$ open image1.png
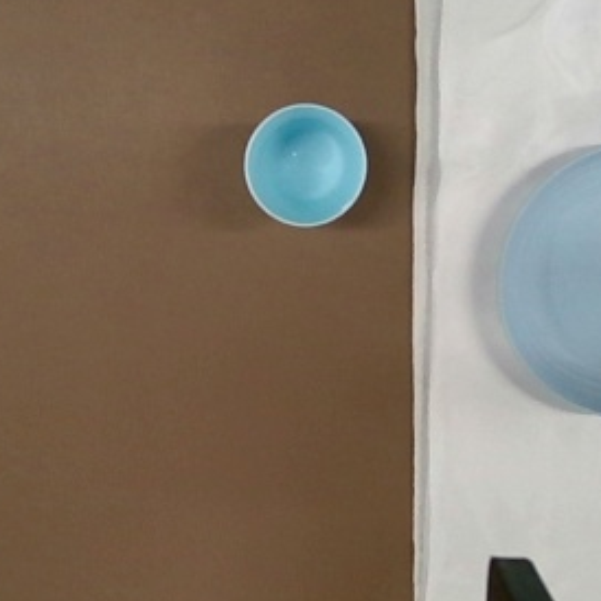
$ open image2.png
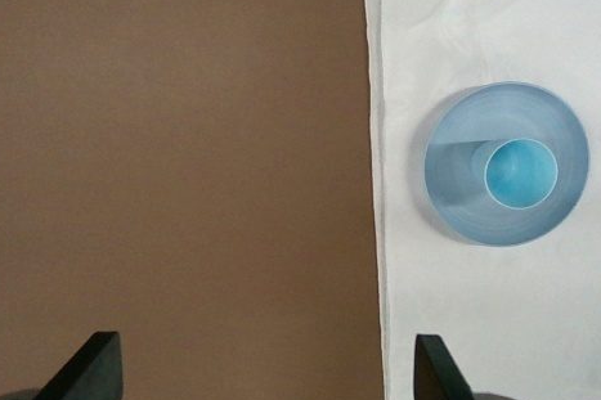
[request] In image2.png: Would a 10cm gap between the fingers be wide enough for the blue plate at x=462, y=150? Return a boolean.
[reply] False
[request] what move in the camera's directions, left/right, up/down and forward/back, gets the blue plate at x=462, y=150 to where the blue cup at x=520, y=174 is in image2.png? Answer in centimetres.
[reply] Right 5.8cm; down 2.8cm; back 3.0cm.
